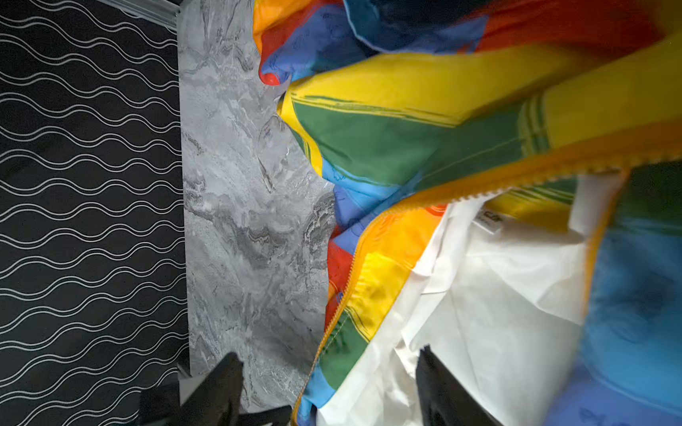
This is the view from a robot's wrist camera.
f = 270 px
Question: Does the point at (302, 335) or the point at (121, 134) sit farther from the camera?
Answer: The point at (121, 134)

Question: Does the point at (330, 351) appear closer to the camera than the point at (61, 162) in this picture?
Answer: Yep

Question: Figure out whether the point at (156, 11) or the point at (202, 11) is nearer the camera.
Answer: The point at (202, 11)

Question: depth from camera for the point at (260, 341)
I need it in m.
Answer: 0.392 metres

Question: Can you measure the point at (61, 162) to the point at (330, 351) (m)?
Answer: 0.563 metres

